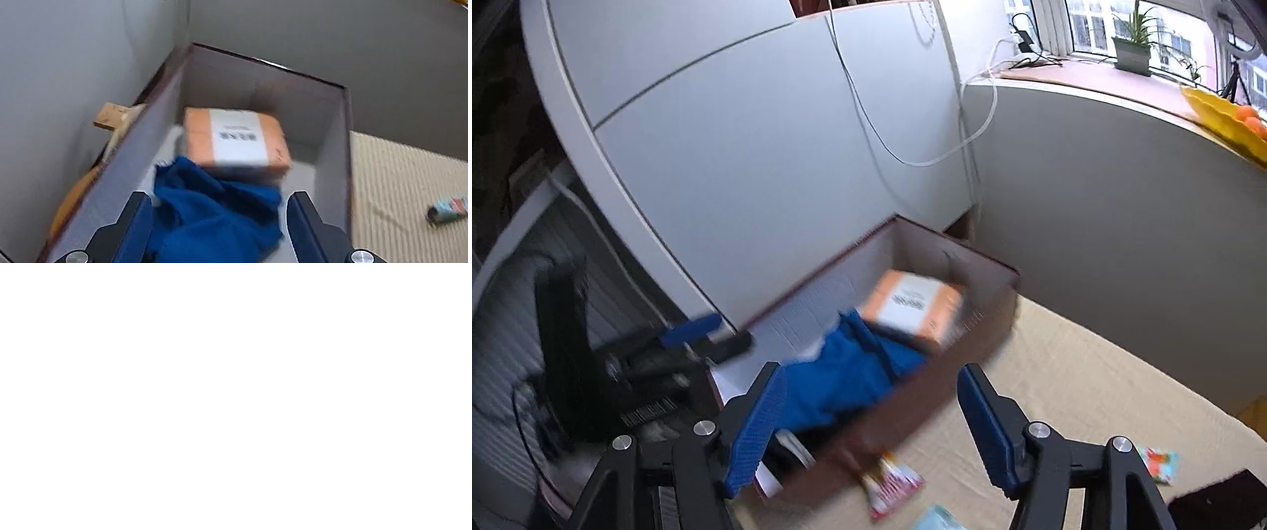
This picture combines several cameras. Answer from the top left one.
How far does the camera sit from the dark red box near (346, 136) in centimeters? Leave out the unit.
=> 27.1
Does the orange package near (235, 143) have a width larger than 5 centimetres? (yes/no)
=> yes
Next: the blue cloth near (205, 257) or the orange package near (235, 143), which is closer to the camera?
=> blue cloth
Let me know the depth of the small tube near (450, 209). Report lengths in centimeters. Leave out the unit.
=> 31.4
